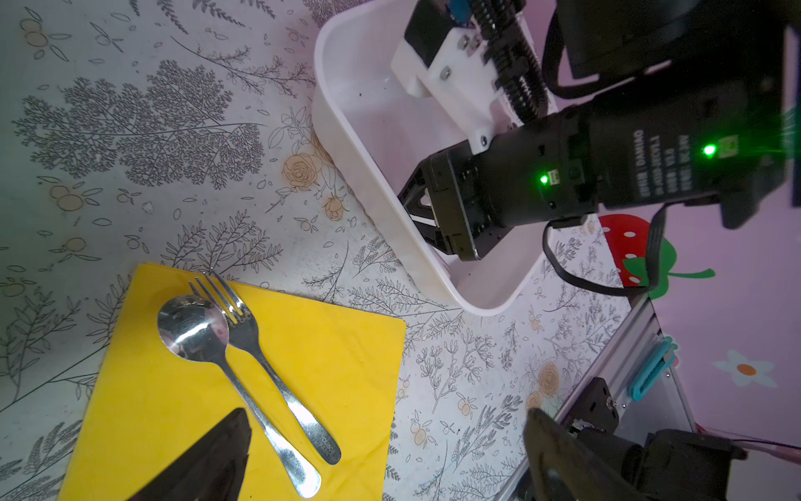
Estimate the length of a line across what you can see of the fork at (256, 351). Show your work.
Physical size ≈ 16.3 cm
Edges: (205, 273), (329, 464)
Apparent size = sqrt((329 - 205)^2 + (464 - 273)^2) = 228 px
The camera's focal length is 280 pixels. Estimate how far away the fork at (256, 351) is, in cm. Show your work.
Depth = focal length * physical size / apparent size = 280 * 16.3 / 228 = 20.0 cm
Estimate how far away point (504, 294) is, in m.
0.25
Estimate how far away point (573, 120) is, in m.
0.14
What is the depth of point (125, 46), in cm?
19.2
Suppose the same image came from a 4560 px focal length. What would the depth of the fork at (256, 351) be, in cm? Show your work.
Depth = focal length * physical size / apparent size = 4560 * 16.3 / 228 = 326.0 cm
